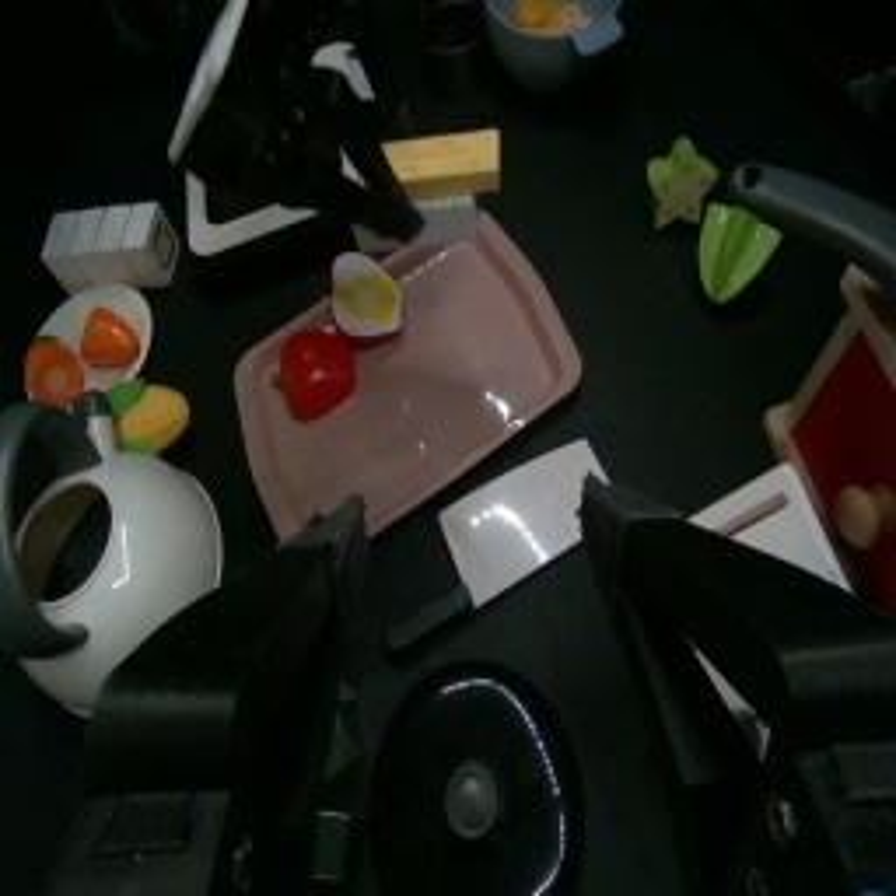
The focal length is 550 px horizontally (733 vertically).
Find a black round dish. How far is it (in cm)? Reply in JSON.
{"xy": [474, 789], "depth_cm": 27.4}
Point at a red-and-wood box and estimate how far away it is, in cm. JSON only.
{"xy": [859, 439], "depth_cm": 28.5}
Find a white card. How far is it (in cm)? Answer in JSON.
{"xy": [544, 533], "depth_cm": 34.0}
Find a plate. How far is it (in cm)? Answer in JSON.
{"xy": [439, 369], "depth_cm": 39.2}
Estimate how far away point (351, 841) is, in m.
0.276
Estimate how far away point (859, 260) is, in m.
0.233
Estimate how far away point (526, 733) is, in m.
0.290
